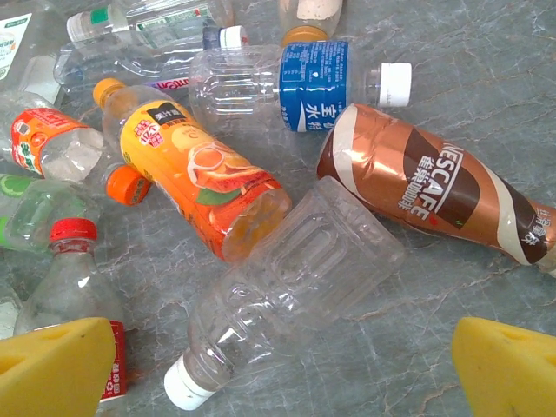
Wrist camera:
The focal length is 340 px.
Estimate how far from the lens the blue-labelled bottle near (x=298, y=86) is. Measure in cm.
22.9 cm.

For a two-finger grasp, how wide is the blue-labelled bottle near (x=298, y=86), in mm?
61 mm.

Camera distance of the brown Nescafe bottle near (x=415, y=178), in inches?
7.4 in.

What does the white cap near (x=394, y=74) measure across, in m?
0.020 m.

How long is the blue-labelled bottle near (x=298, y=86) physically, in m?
0.158 m.

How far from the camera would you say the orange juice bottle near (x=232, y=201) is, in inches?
8.0 in.

